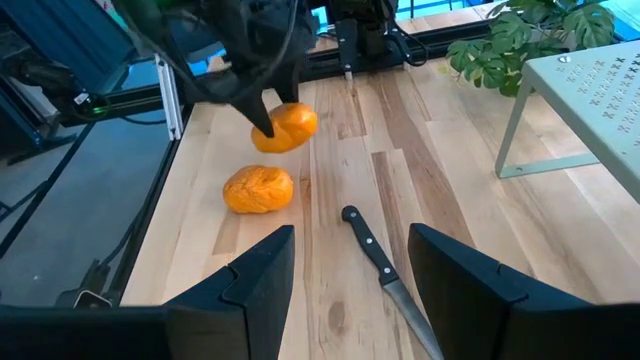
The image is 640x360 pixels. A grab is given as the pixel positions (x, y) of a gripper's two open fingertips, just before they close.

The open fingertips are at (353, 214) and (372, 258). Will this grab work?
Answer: No

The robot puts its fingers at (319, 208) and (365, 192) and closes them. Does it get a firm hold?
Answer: No

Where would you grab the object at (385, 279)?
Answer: [[358, 262], [389, 246]]

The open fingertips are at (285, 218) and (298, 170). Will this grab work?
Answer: Yes

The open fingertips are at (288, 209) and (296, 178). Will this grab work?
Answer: Yes

